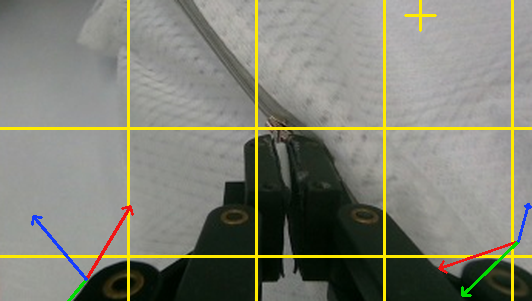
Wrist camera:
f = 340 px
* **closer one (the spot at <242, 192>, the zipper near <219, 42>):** The spot at <242, 192>.
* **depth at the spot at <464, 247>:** 10.1 cm.
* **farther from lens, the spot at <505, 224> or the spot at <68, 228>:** The spot at <68, 228>.
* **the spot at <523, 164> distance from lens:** 11.9 cm.
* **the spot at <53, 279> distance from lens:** 15.5 cm.
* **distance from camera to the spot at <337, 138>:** 10.1 cm.
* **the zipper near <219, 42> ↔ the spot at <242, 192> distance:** 6.0 cm.
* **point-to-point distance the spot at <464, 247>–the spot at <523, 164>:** 4.4 cm.
